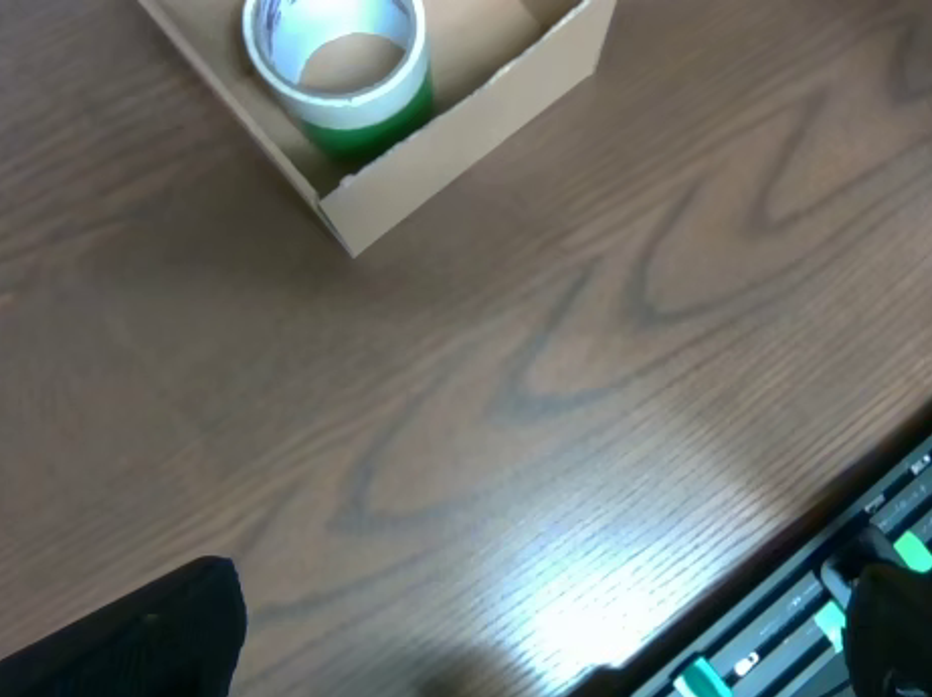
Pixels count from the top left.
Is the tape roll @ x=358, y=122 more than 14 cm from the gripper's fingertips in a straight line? yes
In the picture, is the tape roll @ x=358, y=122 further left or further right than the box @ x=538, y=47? left
